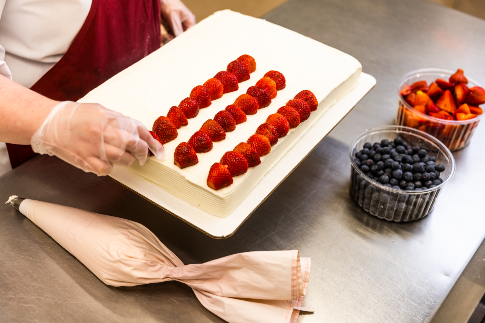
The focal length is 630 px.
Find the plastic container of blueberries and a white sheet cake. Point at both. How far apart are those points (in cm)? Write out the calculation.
Plastic container of blueberries: pixel (395, 196), depth ≈ 95.1 cm
White sheet cake: pixel (203, 64), depth ≈ 101.6 cm
Difference in the image plane ≈ 35.8 cm
Depth difference = 101.6 − 95.1 = 6.5 cm
Distance = √(difference in the image plane² + depth difference²) = √(35.8² + 6.5²) = 36.4 cm
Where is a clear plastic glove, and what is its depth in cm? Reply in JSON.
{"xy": [93, 138], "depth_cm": 79.5}
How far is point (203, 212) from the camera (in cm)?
86.8
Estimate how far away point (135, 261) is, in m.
0.848
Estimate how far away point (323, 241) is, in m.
0.949
